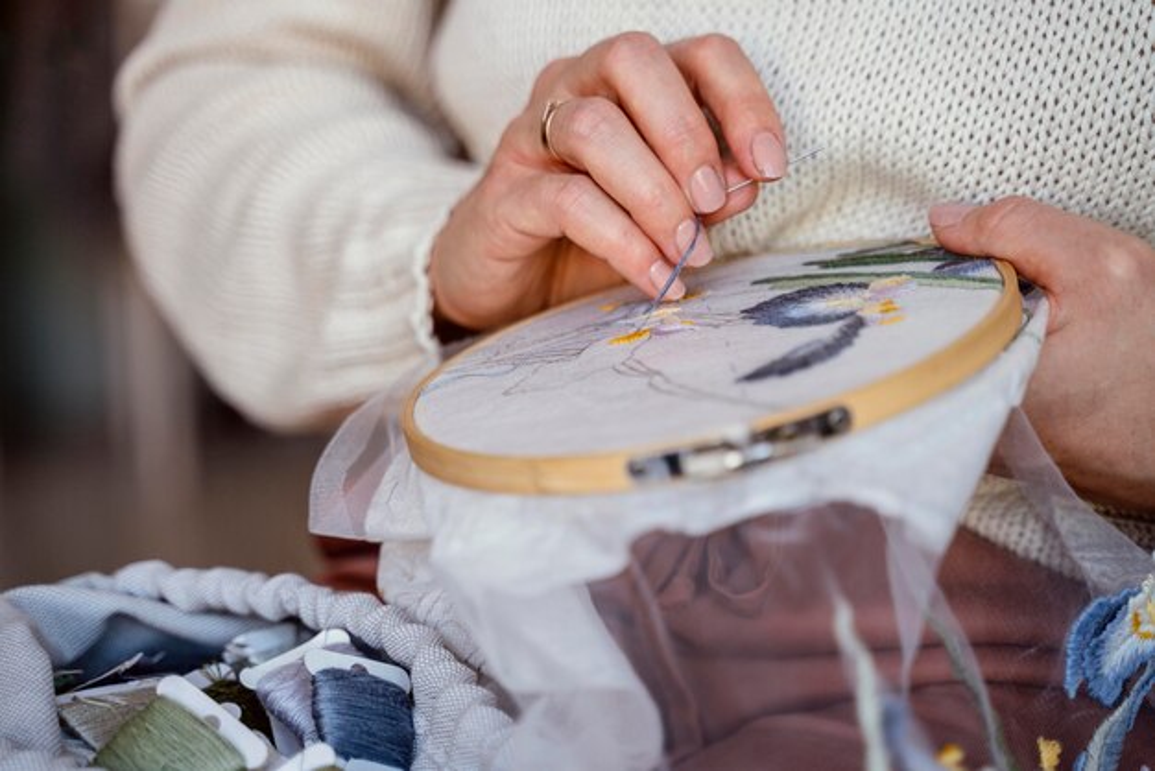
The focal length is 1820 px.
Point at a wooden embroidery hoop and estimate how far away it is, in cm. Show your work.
Position in the image: (716, 449)
Opposite edges: (434, 476), (1015, 332)
Apparent size = sqrt((1015 - 434)**2 + (476 - 332)**2) = 599 px
Real size ~ 17.5 cm
Distance = focal length * real size / apparent size = 1820 * 17.5 / 599 = 53.2 cm
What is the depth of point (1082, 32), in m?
0.704
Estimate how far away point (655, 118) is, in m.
0.700
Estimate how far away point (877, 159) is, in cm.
74.3
